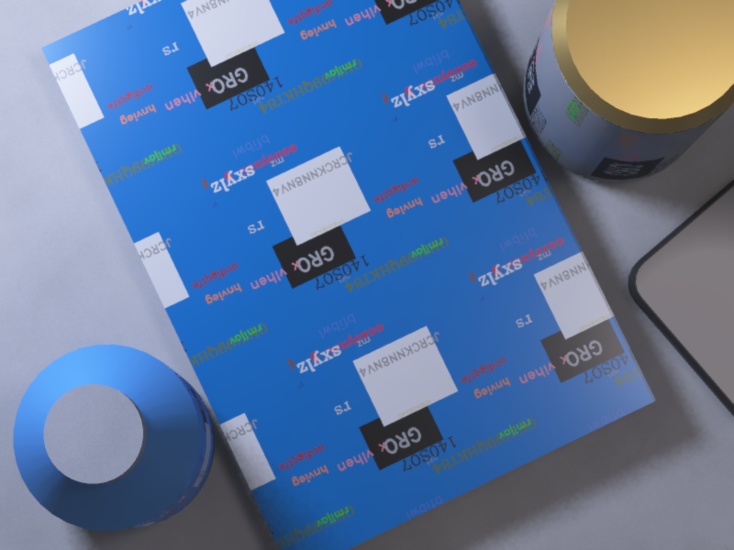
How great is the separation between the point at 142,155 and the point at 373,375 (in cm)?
11.2

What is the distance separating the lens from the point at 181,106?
818 mm

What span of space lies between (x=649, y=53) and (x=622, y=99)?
0.017 m

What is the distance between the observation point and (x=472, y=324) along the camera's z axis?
81.1 cm

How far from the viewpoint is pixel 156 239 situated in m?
0.813

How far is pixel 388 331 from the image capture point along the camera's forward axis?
2.660ft

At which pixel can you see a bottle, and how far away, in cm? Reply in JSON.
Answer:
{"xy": [113, 439], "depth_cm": 69.8}

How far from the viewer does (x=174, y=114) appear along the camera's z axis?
0.817 metres

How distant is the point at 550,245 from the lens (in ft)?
2.671

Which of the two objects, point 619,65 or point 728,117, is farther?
point 728,117

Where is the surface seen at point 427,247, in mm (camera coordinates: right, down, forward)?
(21, -10, 814)

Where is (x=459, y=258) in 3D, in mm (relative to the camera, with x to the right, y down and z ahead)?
(32, -6, 813)

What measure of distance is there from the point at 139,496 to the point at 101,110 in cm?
16.0

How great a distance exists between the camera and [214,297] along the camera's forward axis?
31.94 inches

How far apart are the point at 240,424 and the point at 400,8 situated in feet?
0.518

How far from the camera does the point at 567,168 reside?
2.721 ft

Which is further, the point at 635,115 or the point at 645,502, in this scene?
the point at 645,502
